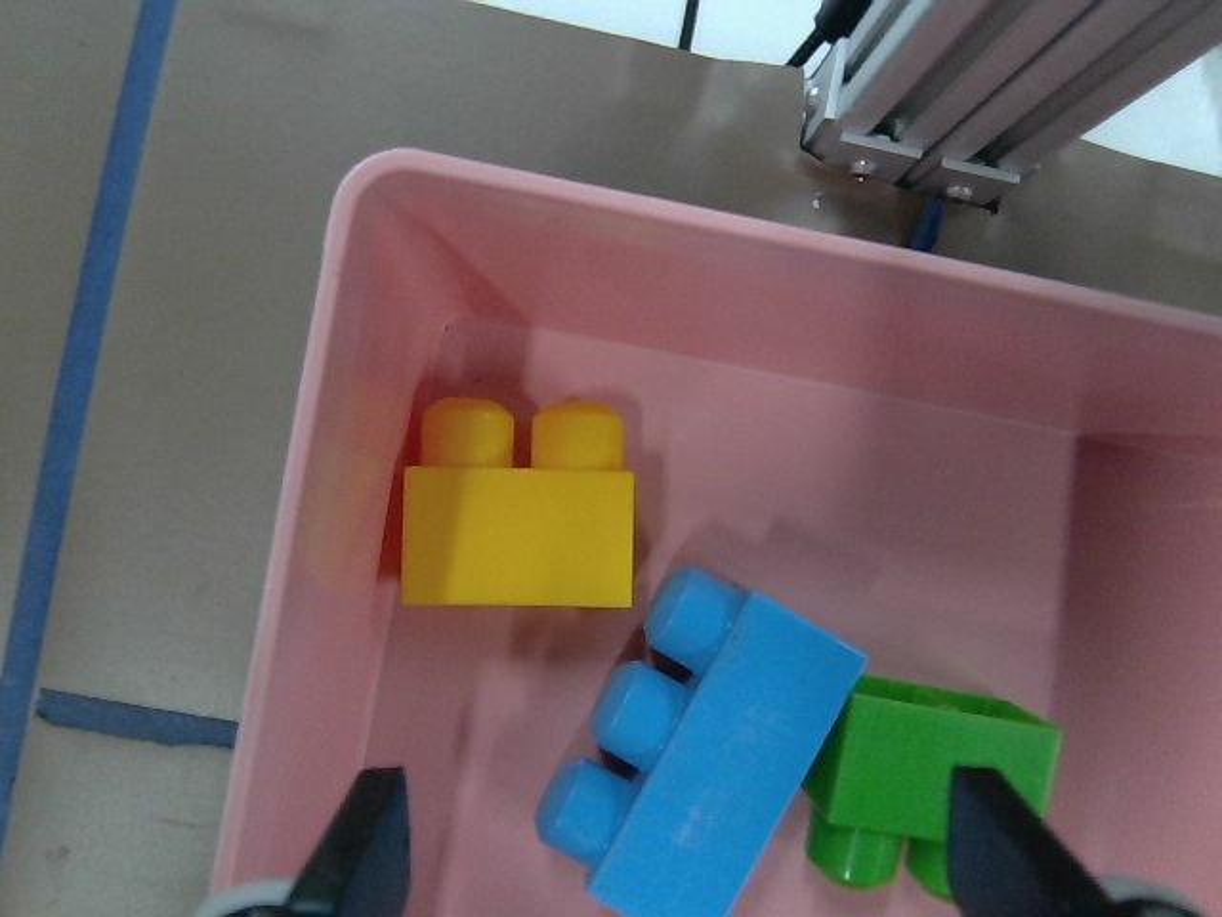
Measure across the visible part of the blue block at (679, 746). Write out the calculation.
Actual size ≈ 5.8 cm
Edge pixels: (601, 702), (785, 807)
Size in pixels = √((785 − 601)² + (807 − 702)²) = 212 px
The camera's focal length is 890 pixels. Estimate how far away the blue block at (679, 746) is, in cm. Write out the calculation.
Depth = focal length × actual size / size in pixels = 890 × 5.8 / 212 = 24.3 cm
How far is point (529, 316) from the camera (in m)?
0.266
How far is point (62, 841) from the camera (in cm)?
26.5
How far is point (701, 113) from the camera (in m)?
0.286
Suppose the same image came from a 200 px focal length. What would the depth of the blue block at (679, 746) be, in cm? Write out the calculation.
Depth = focal length × actual size / size in pixels = 200 × 5.8 / 212 = 5.5 cm
